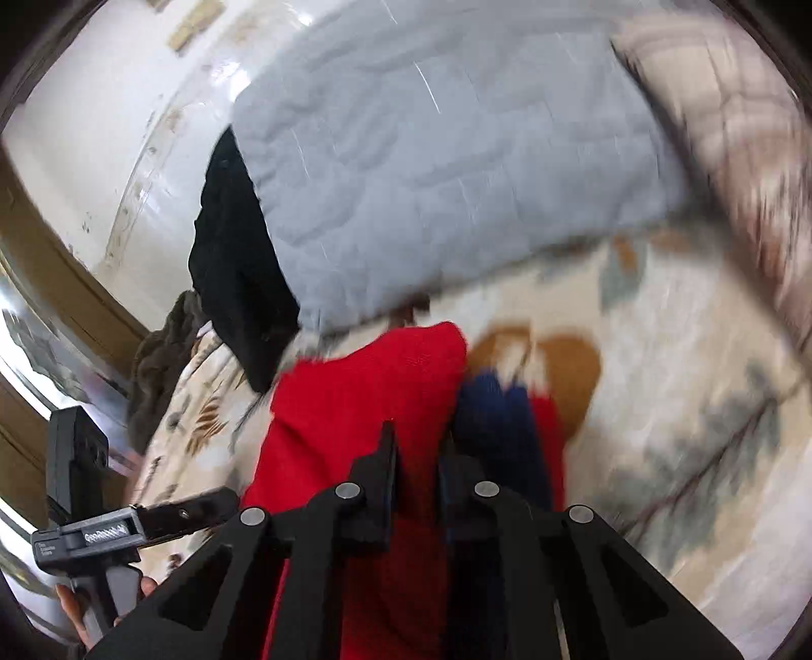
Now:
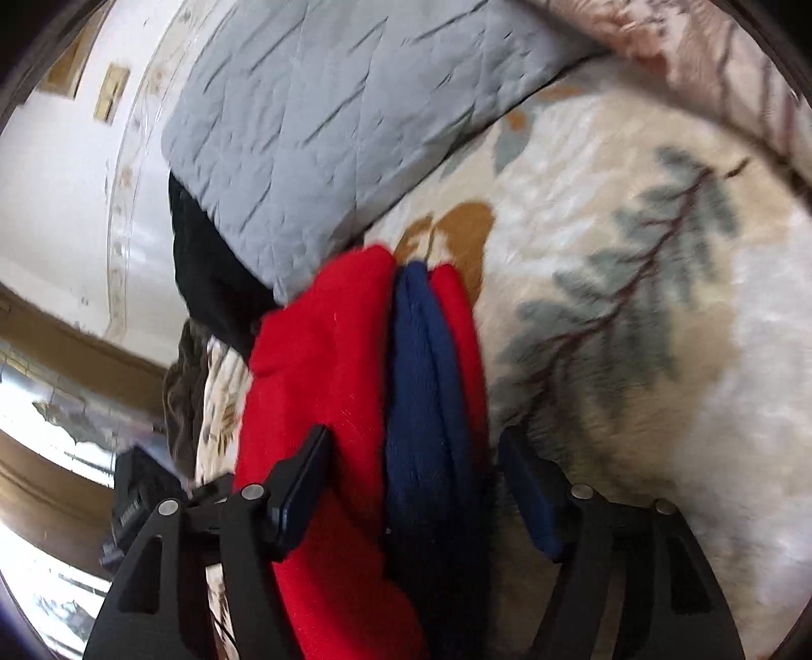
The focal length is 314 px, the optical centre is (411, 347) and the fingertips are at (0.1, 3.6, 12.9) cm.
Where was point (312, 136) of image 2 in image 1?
[424, 180]
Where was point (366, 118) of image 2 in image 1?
[492, 188]
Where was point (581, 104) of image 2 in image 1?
[694, 274]
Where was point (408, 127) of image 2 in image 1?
[528, 218]
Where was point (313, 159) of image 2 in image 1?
[415, 204]
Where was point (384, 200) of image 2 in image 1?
[466, 275]
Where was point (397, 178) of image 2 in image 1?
[493, 262]
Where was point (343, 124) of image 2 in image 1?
[466, 184]
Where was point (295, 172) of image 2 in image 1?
[387, 210]
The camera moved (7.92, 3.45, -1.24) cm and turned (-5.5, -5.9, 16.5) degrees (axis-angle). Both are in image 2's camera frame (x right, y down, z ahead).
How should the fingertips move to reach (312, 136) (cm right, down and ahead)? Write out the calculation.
Match in image 1: (424, 180)
Lens distortion: too large to triangulate
Depth by eye ≈ 22.3 cm
Right of the camera ≈ -8.9 cm
Down from the camera ≈ -18.8 cm
From the fingertips = (right, down, depth) − fingertips = (-8.9, -18.8, 22.3) − (0.1, 3.6, 12.9) = (-9.0, -22.4, 9.4) cm
Would closing now pinch that exact spot? no
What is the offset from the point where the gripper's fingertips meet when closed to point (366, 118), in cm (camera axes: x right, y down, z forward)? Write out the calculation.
Match in image 1: (492, 188)
Lens distortion: too large to triangulate
Depth by eye ≈ 20.5 cm
Right of the camera ≈ -3.8 cm
Down from the camera ≈ -18.9 cm
From the fingertips = (right, down, depth) − fingertips = (-3.8, -18.9, 20.5) − (0.1, 3.6, 12.9) = (-3.9, -22.5, 7.6) cm
Would closing now pinch that exact spot? no
